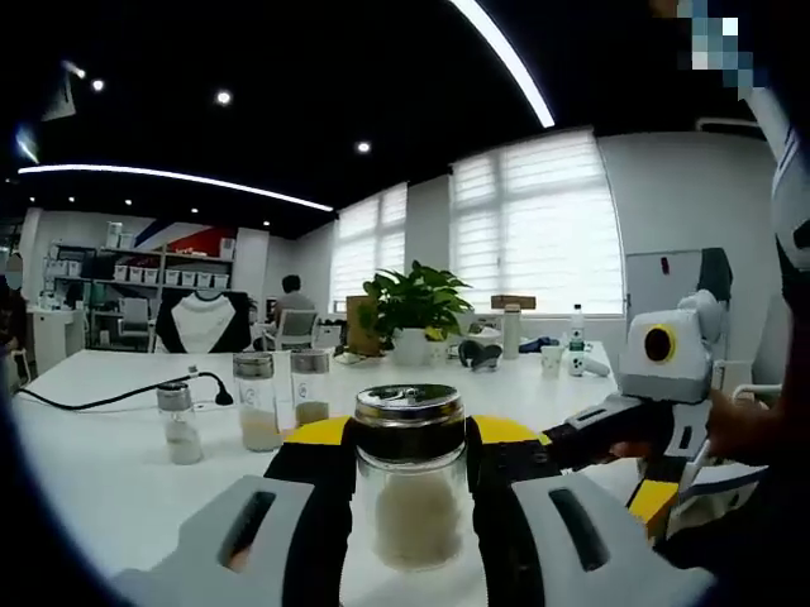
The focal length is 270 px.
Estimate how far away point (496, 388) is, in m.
0.600
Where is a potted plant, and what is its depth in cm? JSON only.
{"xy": [414, 309], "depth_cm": 88.9}
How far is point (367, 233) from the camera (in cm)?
375.6
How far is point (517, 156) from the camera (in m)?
2.301
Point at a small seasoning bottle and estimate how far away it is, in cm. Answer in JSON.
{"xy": [308, 363], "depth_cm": 32.1}
